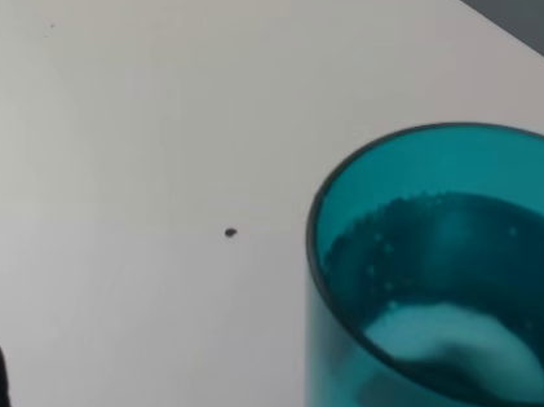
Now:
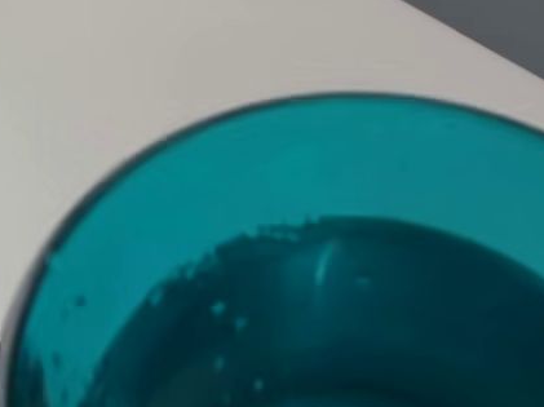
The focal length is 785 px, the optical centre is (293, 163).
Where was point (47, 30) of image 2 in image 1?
[226, 41]
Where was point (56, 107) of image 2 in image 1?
[236, 101]
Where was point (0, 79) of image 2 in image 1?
[195, 77]
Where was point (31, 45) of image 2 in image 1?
[215, 52]
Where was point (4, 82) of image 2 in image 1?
[198, 79]
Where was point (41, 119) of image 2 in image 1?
[226, 109]
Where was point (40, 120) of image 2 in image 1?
[225, 110]
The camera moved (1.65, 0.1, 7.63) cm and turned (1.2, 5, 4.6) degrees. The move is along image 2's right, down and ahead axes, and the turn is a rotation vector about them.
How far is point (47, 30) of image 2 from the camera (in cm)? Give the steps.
Match in image 1: (226, 41)
Lens distortion: small
Without the rotation = (226, 41) rotated by (-1.2, -5, -4.6) degrees = (148, 65)
Shift in x = 148 − 47 = 101 px
Pixels from centre = 148 − 293 = -145 px
Depth = (focal length × move right − pixels from centre × move ahead) / shift = (785 × 1.65 − (-145) × 7.63) / 101 = (1295.25 − (-1106.35)) / 101 = 2401.6 / 101 = 23.8 cm
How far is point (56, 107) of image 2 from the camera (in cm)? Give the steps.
Match in image 1: (236, 101)
Lens distortion: small
Without the rotation = (236, 101) rotated by (-1.2, -5, -4.6) degrees = (163, 125)
Shift in x = 163 − 56 = 107 px
Pixels from centre = 163 − 293 = -130 px
Depth = (focal length × move right − pixels from centre × move ahead) / shift = (785 × 1.65 − (-130) × 7.63) / 107 = (1295.25 − (-991.9)) / 107 = 2287.15 / 107 = 21.4 cm
